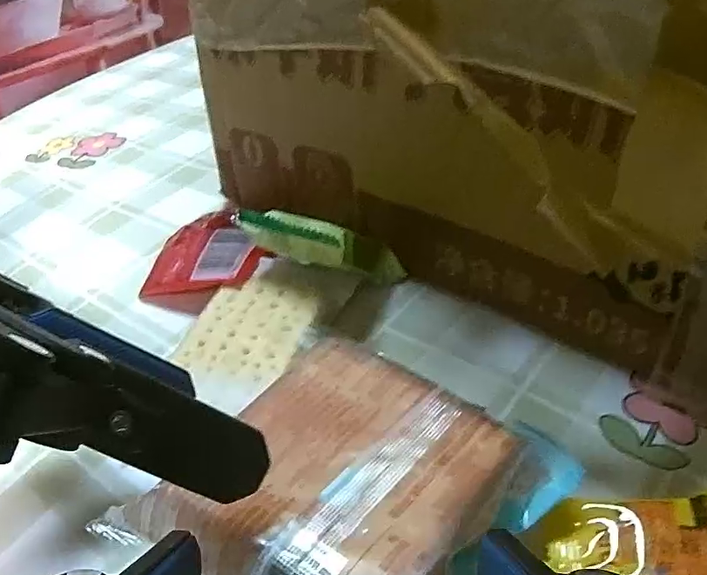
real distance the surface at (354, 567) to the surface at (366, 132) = 19.1 centimeters
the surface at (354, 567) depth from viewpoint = 13.0 centimeters
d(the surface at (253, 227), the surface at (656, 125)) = 16.3 centimeters
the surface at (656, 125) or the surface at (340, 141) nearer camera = the surface at (656, 125)
